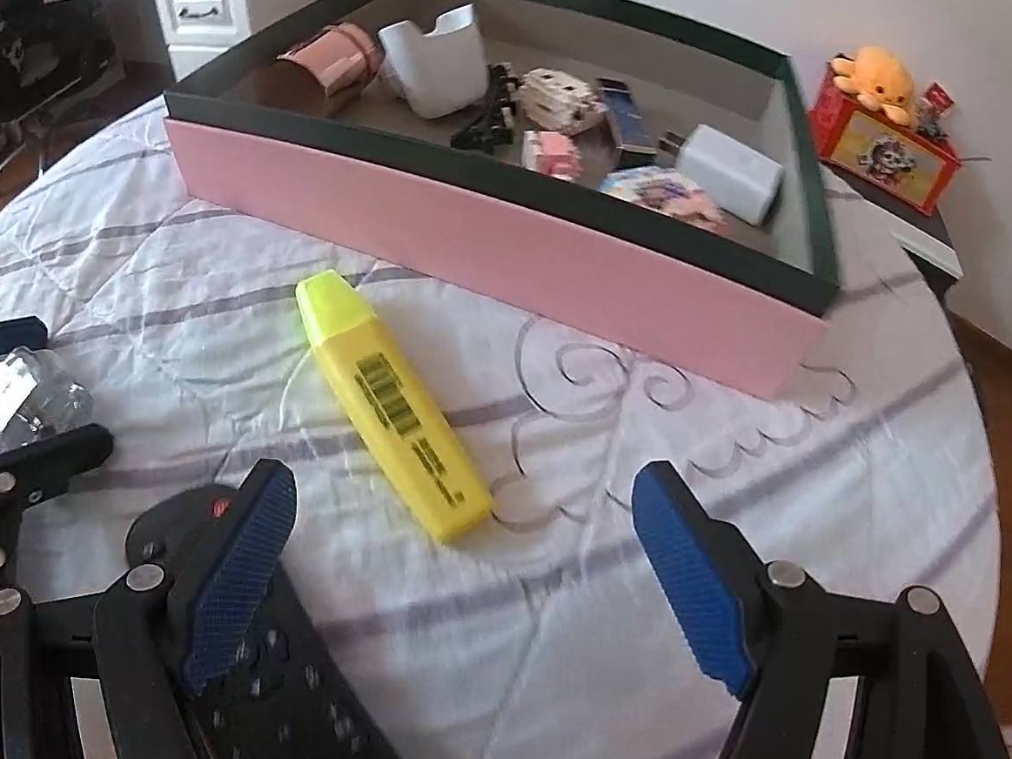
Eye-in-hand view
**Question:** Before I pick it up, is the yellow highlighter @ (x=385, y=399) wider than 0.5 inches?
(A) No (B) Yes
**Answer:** (B) Yes

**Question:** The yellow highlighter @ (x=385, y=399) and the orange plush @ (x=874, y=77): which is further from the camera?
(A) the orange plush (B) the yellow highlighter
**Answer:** (A) the orange plush

